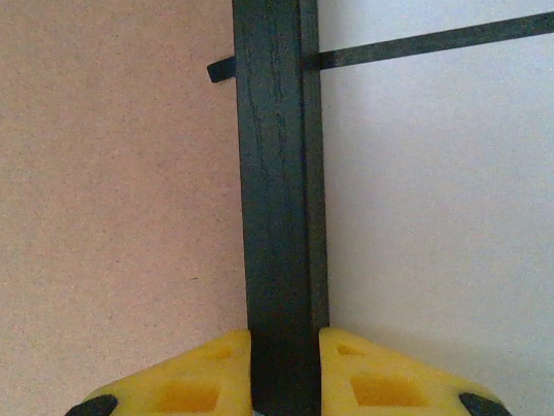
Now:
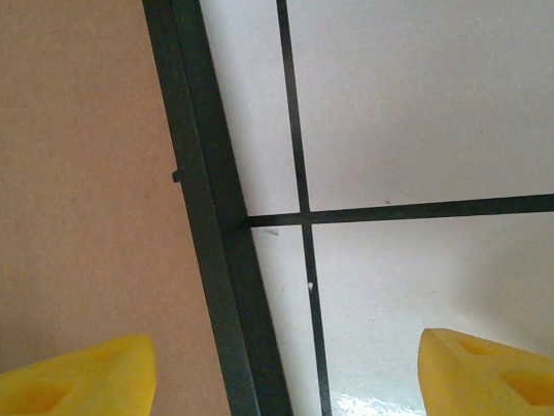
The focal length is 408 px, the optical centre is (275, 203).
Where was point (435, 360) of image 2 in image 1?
on the gripper
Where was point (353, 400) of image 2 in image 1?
out of view
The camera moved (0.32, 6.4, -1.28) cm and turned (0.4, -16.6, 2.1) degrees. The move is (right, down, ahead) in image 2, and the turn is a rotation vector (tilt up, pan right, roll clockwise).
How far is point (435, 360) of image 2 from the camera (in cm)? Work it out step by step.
Same point in image 1: it moves with the camera, so can't triangulate
Depth ≈ 8.3 cm
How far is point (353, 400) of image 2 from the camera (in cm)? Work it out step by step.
Same point in image 1: out of view, so can't triangulate
Depth ≈ 12.5 cm
